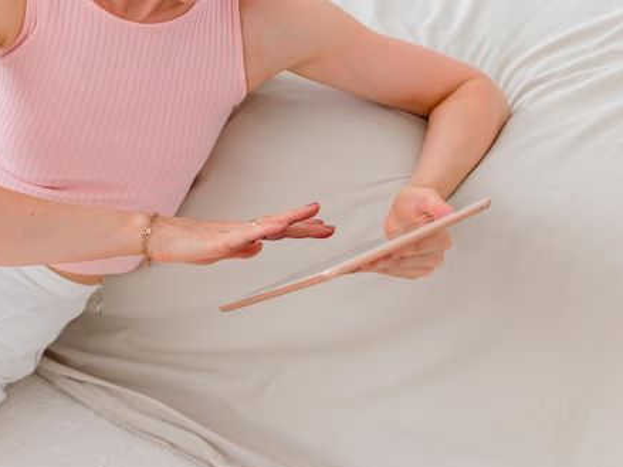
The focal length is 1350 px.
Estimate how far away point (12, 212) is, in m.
1.15
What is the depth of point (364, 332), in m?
1.31
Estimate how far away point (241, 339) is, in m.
1.37
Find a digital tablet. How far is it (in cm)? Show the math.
Pixel: (354, 259)
Endpoints: (220, 310), (490, 202)
Apparent size = √((490 - 220)² + (310 - 202)²) = 291 px
Real size ≈ 24.5 cm
Depth = focal length × real size / apparent size = 1350 × 24.5 / 291 = 113.7 cm
